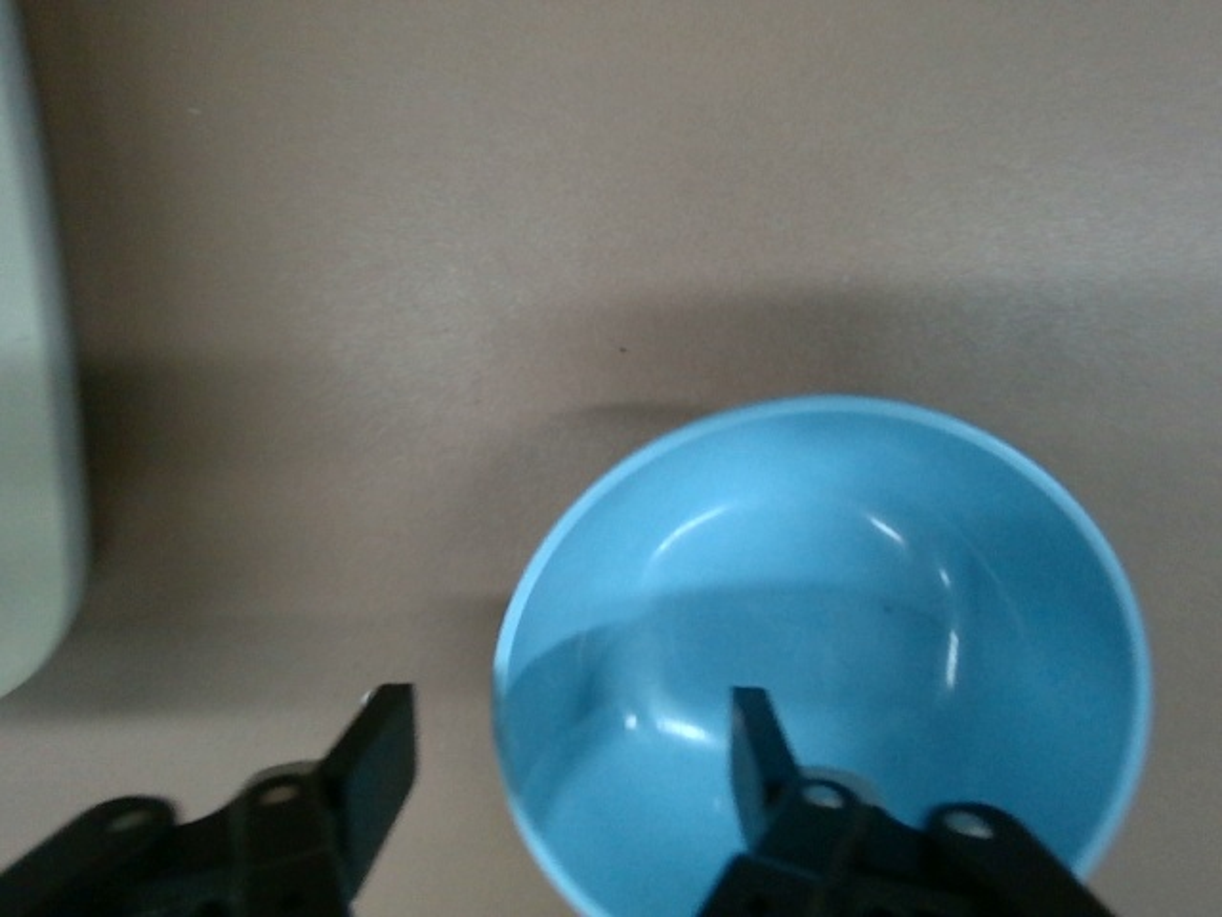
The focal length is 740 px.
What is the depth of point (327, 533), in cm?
20.0
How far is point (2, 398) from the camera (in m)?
0.156
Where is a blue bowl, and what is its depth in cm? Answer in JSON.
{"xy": [860, 558], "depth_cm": 19.1}
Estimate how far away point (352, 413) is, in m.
0.194
